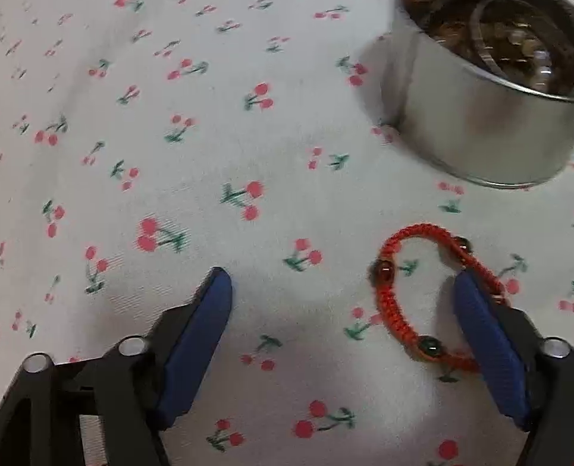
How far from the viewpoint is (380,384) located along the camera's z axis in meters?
0.108

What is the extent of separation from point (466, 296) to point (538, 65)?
10.5 cm

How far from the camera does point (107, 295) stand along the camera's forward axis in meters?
0.129

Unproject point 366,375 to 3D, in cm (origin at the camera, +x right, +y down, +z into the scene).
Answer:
(2.4, 4.7, 11.0)

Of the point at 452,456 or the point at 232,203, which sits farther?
the point at 232,203

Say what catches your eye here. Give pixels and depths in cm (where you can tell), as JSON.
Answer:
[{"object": "round metal tin", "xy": [502, 106], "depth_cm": 9.3}, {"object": "red cord bracelet", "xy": [423, 302]}]

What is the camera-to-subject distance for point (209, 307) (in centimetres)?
10.2

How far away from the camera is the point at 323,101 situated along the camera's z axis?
144 millimetres

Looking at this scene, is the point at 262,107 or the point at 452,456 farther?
the point at 262,107

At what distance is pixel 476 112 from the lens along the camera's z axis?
0.329 ft

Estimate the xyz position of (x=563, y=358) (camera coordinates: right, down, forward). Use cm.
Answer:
(6.1, 3.2, 6.3)

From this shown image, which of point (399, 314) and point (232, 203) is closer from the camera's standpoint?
point (399, 314)

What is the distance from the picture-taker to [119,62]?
0.168 meters

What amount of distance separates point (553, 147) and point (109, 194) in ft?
0.573

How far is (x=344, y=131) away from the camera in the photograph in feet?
0.452

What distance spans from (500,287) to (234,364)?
94 mm

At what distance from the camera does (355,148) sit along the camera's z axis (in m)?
0.135

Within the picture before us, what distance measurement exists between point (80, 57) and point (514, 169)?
227 mm
